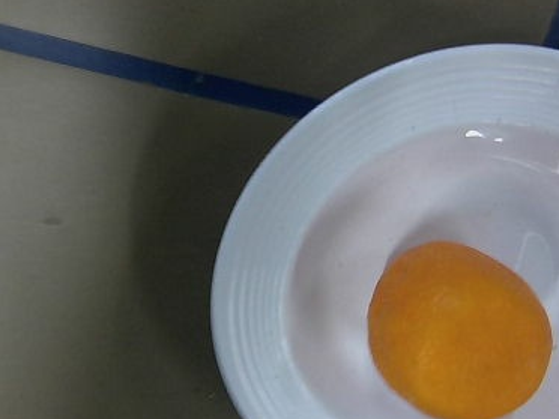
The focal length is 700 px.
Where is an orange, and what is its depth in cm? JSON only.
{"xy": [459, 328], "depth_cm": 30.1}
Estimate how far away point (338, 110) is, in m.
0.308
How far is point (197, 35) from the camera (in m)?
0.328
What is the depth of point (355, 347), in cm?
35.6
